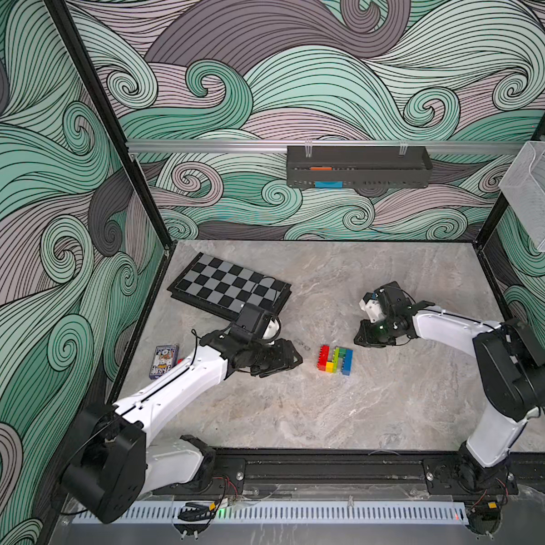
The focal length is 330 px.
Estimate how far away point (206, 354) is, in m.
0.577
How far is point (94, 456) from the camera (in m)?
0.434
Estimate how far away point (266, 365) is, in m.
0.724
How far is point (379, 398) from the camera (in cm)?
86.7
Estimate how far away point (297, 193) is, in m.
1.126
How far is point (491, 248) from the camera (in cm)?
121.7
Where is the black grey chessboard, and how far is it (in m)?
(216, 285), 1.064 m
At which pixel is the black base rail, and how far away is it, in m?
(245, 474), 0.752 m
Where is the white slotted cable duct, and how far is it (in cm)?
(135, 512), 70.8 cm
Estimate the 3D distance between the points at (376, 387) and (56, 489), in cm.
77.7
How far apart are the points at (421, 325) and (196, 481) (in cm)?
53.8
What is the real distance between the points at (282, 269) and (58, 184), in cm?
65.5
